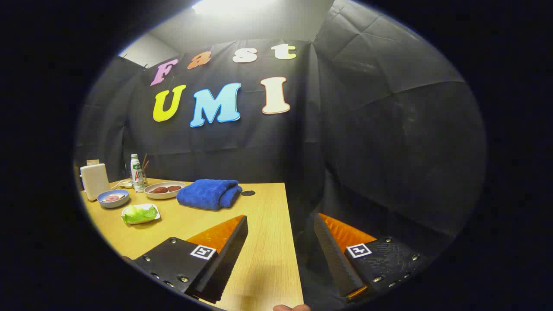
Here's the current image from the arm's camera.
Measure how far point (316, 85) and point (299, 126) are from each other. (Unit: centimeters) 24.4 centimeters
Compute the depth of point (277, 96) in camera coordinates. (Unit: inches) 22.9 inches
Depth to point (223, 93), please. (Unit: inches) 22.8 inches
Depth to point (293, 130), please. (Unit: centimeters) 61.7 centimeters
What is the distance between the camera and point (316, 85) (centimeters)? 54.8 centimeters
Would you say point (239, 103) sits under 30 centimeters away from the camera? No
